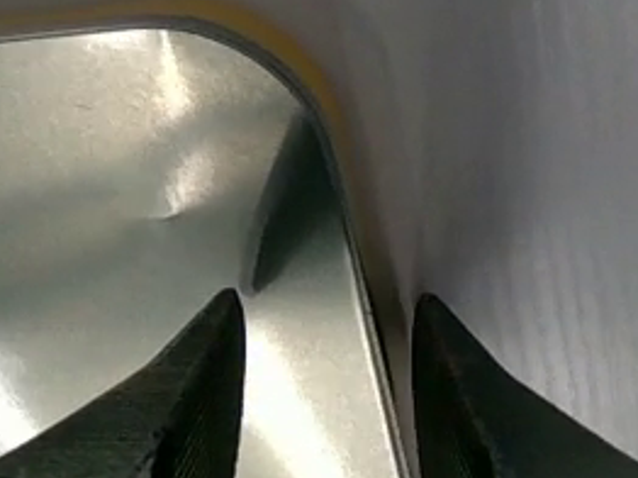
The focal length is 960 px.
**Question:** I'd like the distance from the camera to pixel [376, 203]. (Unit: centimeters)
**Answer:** 13.7

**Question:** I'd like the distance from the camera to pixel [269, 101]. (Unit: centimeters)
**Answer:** 13.1

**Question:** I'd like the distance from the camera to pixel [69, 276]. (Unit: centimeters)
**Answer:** 15.8

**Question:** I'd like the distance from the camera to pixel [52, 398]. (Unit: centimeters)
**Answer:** 17.7

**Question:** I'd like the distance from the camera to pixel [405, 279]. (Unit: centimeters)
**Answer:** 14.4

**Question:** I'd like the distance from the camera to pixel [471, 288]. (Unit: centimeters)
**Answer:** 14.3

